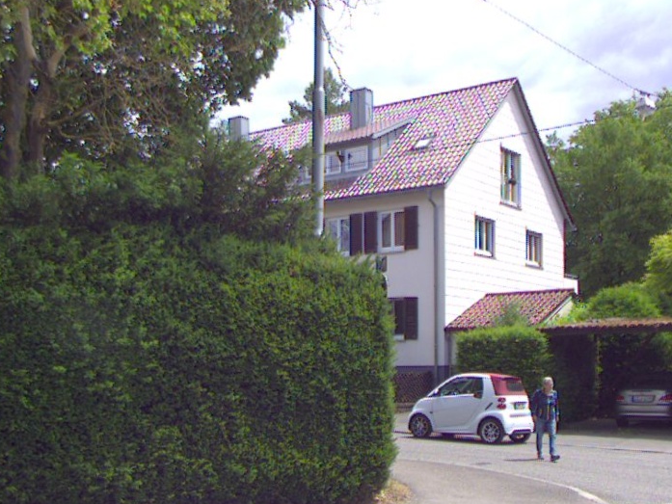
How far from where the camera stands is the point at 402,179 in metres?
31.7

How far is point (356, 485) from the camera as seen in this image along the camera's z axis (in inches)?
455

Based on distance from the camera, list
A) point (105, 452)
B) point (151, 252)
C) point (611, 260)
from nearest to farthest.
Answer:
point (105, 452) < point (151, 252) < point (611, 260)

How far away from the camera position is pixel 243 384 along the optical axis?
36.3 feet

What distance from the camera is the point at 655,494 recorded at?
13.1 meters

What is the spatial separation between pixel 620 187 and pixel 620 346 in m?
25.3

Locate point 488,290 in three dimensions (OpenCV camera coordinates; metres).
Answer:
(5.16, 1.31, 32.92)

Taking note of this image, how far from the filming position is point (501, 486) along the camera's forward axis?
43.1ft

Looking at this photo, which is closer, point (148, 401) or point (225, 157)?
point (148, 401)

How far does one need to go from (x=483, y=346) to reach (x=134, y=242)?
15.4 m

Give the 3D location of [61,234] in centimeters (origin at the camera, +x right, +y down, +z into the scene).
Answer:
(-317, -19, 1084)

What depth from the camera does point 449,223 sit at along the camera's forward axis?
3181cm

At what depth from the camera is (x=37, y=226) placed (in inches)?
426

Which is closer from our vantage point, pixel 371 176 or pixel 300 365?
pixel 300 365

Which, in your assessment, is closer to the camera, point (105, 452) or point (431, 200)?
point (105, 452)

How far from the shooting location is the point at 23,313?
1024 cm

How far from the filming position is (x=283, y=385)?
1126 cm

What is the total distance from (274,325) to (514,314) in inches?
682

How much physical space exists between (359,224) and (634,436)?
1384 centimetres

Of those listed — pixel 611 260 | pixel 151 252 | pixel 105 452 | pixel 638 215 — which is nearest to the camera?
pixel 105 452

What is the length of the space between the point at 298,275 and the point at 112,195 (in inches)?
95.3

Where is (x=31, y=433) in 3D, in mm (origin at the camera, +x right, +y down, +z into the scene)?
(-3394, 1917, 10212)

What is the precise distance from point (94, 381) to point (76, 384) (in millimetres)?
210
